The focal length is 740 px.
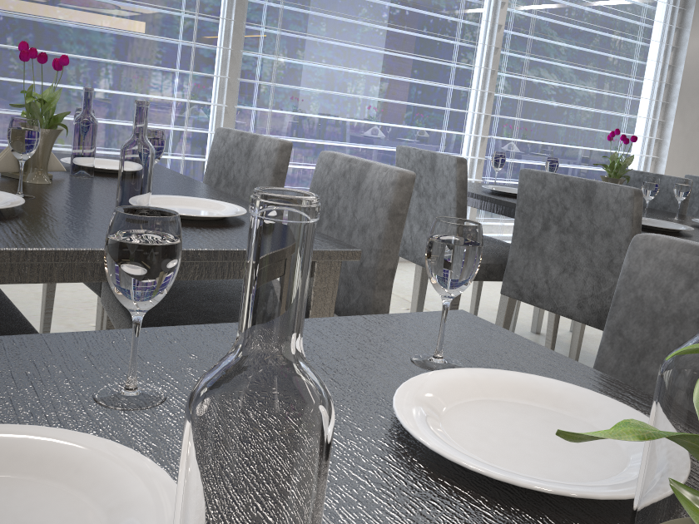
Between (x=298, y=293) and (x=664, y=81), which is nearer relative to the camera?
(x=298, y=293)

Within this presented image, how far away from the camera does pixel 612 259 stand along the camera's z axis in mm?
1861

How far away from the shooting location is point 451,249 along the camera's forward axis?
2.18 ft

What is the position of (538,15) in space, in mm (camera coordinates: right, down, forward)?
(1251, -1628, 4730)

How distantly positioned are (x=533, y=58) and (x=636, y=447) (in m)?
4.60

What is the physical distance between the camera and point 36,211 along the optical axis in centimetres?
120

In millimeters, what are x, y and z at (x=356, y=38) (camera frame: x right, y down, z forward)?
(39, -1256, 4060)

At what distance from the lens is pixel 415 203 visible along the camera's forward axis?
243 cm

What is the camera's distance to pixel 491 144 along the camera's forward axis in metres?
4.78

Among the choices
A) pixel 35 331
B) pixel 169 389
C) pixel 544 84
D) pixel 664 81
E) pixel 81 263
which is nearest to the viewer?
pixel 169 389

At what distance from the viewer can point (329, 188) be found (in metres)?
1.60

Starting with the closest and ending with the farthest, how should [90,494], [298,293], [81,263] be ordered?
[298,293] → [90,494] → [81,263]

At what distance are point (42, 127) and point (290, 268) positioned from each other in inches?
55.6

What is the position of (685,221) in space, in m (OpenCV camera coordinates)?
(1.12, -0.13, 2.42)

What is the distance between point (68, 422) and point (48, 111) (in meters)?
1.13

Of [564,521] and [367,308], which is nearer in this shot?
[564,521]

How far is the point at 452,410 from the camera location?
596 mm

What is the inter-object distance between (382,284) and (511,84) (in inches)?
145

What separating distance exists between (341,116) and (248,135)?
2.19 m

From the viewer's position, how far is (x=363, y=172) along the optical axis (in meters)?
1.49

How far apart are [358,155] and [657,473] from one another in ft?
13.0

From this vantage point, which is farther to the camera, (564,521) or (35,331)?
(35,331)

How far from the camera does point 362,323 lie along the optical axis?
2.65 ft
